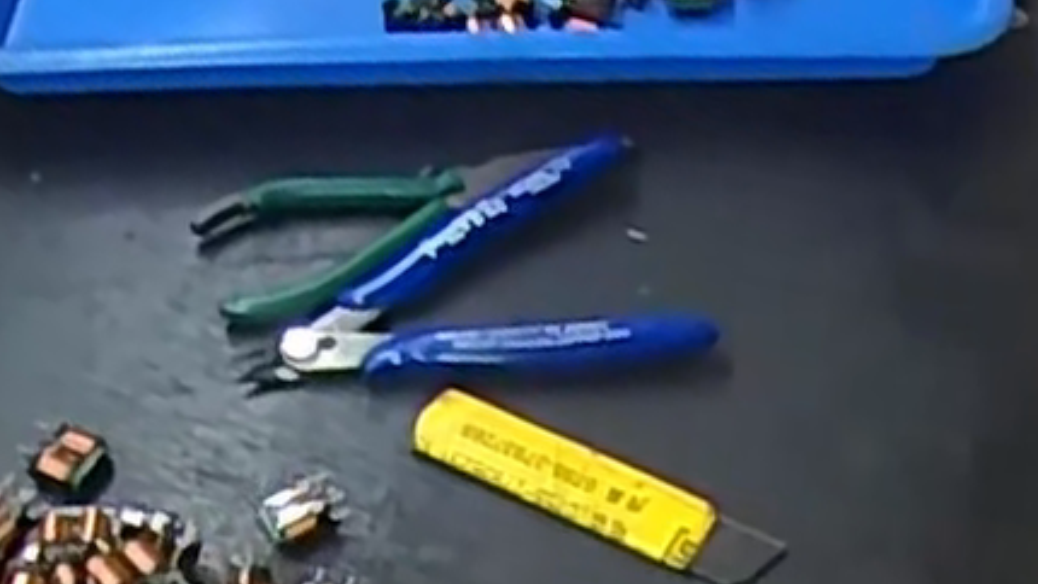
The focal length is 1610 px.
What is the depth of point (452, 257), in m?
0.44
